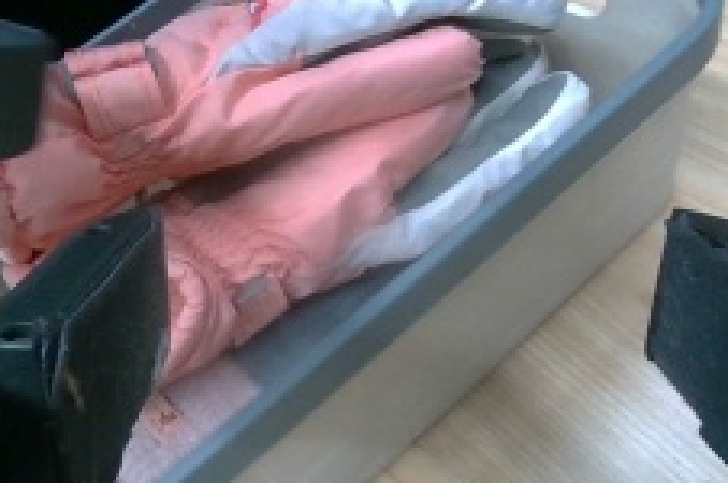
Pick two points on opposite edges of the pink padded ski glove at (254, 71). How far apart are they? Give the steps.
Physical size: about 4.5 cm
Edge pixels: (229, 7), (283, 142)
Size in the image = sqrt((283 - 229)^2 + (142 - 7)^2) = 145 px
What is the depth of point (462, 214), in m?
0.235
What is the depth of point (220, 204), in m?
0.225
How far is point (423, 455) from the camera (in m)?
0.230
